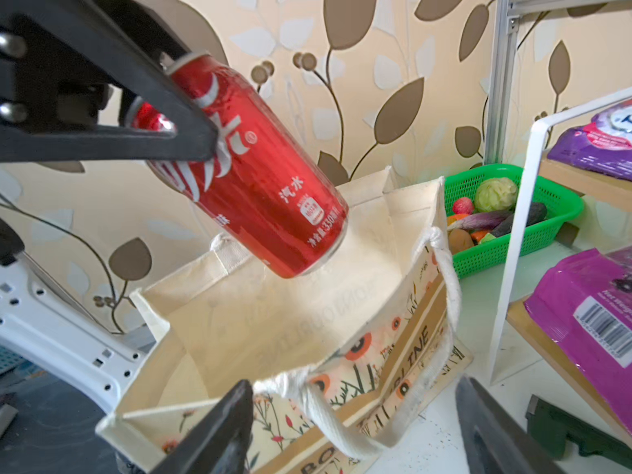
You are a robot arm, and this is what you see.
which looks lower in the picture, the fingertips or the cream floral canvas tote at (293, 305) In the picture, the fingertips appear lower than the cream floral canvas tote at (293, 305).
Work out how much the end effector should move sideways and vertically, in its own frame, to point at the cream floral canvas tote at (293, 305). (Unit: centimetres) Move the gripper 9 cm left and 18 cm down.
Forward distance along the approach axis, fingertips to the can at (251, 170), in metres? 0.08 m more.
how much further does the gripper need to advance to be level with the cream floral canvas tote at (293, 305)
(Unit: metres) 0.26 m.
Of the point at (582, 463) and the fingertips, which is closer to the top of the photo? The fingertips are nearer the top of the photo than the point at (582, 463).
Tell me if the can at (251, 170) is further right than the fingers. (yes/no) No.
